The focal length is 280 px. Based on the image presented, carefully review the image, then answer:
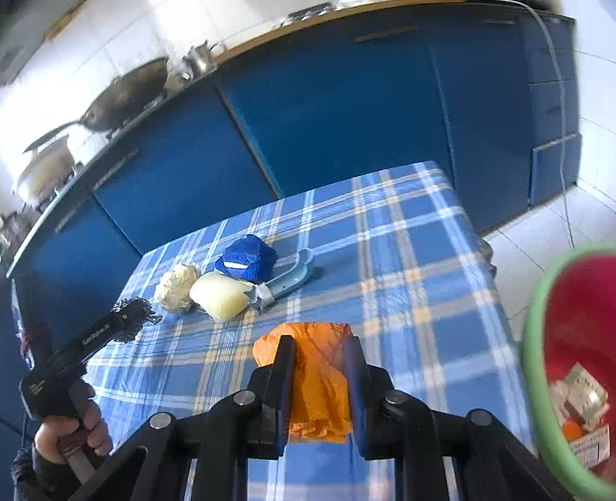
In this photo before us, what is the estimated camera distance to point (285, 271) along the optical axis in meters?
0.284

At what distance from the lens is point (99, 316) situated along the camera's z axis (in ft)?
2.256

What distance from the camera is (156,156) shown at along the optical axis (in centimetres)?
51.2

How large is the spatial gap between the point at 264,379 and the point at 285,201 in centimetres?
33.5

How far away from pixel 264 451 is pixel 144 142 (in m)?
0.612

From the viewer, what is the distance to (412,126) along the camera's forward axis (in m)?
0.592

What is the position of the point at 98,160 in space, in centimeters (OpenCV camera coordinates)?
(-46.1, -20.8, 46.7)

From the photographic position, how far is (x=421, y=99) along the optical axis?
0.554 metres

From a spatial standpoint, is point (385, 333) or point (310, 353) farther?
point (385, 333)

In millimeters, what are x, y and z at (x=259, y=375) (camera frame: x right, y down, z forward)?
(-17, 43, 90)

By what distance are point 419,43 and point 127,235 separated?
82.0 centimetres

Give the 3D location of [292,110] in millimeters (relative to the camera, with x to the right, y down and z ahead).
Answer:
(-33, -289, 527)

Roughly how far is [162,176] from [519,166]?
1.045 metres

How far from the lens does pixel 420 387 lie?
0.145 m

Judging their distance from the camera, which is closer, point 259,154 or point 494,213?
point 259,154

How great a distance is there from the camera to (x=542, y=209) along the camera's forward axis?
0.822 m

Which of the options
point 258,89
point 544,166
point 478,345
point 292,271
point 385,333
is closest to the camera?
point 478,345

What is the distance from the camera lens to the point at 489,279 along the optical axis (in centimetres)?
17.6

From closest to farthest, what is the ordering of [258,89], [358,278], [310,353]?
1. [310,353]
2. [358,278]
3. [258,89]

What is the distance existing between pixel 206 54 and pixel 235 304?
0.876 m

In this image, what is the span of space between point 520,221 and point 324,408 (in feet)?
3.637

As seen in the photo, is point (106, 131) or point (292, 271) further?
point (106, 131)

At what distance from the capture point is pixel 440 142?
0.629 m
